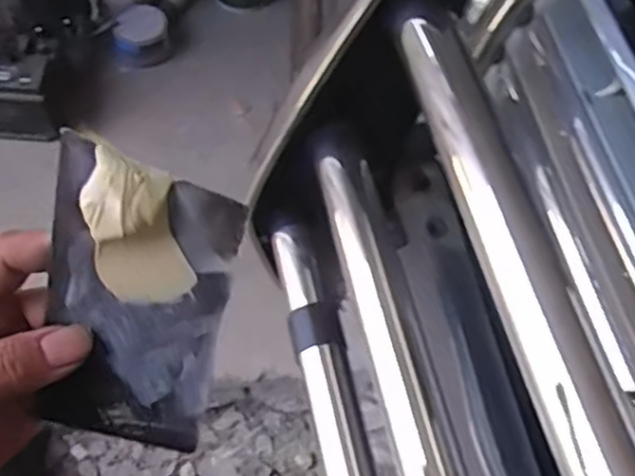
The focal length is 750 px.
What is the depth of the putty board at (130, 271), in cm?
30.6
